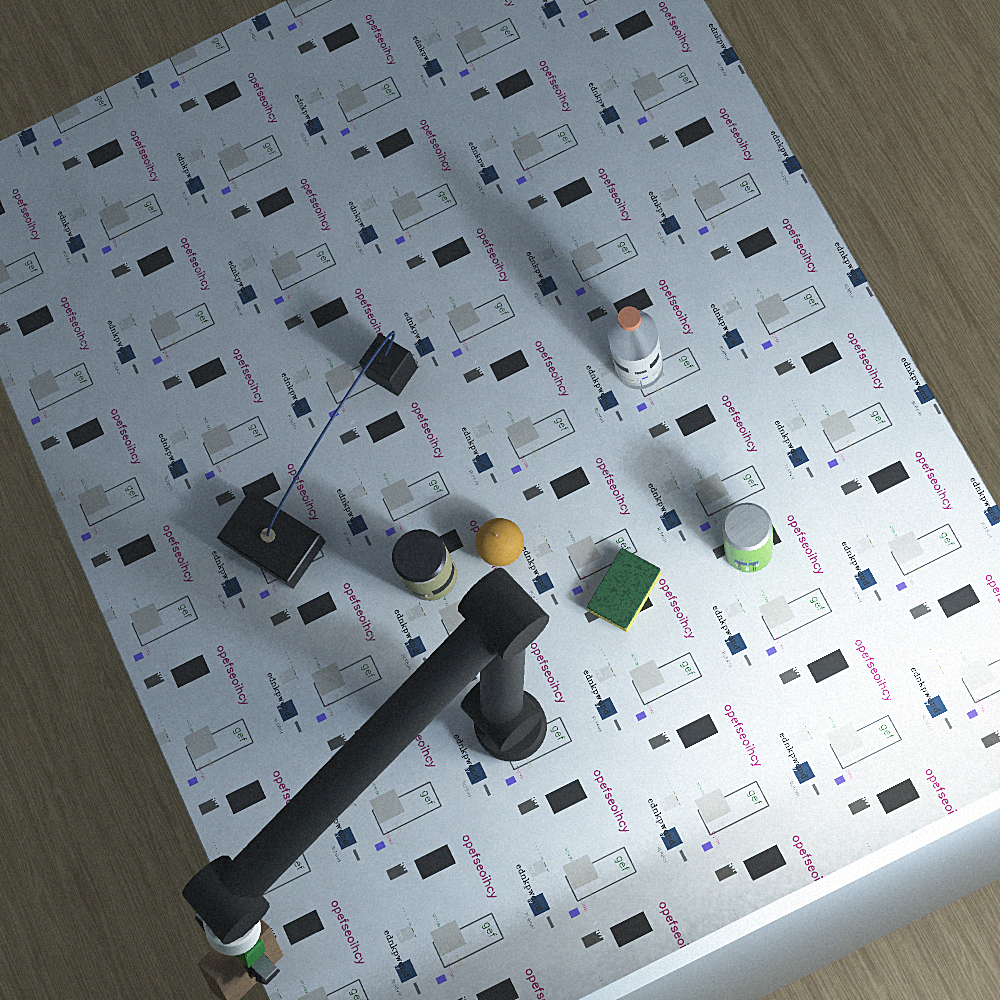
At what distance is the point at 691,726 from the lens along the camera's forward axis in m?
3.124

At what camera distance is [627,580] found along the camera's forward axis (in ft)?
10.383

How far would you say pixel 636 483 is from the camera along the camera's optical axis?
3.228 m

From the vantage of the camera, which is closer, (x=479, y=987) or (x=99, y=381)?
(x=479, y=987)

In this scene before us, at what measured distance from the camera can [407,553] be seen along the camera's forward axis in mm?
3126

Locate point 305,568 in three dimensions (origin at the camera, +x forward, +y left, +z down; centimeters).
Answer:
(324.4, 27.0, 9.5)

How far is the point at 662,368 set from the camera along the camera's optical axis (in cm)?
326.4

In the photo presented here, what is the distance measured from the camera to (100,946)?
155.41 inches

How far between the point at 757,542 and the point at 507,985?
2.184 feet

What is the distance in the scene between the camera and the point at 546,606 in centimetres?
319.5

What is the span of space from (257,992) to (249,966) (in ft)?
3.205

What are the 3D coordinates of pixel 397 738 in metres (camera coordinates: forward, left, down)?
(2.734, 0.120, 0.279)

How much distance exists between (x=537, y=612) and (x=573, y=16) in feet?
3.724

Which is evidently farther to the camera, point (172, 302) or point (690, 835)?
point (172, 302)

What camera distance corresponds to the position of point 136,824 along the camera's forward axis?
3999mm

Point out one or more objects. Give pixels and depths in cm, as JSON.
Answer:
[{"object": "can", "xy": [748, 537], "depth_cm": 306.1}, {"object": "sponge", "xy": [624, 589], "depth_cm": 316.2}]

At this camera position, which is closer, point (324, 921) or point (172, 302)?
point (324, 921)

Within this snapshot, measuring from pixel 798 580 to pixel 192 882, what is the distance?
919mm
